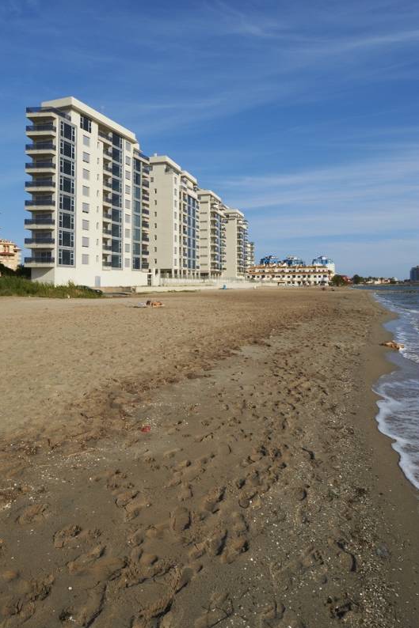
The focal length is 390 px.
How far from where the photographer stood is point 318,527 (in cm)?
374

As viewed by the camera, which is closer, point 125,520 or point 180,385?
point 125,520

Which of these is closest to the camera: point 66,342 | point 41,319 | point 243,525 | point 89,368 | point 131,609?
point 131,609

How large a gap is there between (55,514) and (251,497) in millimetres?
2009

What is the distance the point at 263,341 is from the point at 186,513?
37.2 feet

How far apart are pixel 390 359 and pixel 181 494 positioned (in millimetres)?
10525

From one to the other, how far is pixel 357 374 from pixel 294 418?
4392 millimetres

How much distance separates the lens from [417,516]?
402cm

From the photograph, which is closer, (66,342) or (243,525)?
(243,525)

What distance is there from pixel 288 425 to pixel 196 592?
12.4 feet

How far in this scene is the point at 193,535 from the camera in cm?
359

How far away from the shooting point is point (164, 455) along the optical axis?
17.1 ft

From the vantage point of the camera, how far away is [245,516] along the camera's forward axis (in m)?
3.90

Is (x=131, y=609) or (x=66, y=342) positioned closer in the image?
(x=131, y=609)

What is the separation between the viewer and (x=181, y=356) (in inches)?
452

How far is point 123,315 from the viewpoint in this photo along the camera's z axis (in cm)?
2241

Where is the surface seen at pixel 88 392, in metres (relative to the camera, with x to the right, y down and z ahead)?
(-2.36, 1.54, 7.63)

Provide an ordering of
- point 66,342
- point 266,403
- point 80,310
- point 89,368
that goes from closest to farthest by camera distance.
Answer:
point 266,403 → point 89,368 → point 66,342 → point 80,310

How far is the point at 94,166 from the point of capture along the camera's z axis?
66.7 meters

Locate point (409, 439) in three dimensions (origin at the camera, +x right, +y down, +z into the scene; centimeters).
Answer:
(312, 196, 612)

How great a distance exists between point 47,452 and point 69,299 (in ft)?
125

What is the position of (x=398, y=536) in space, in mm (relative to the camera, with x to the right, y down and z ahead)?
(1761, 2084, 3655)

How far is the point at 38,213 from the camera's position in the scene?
2355 inches
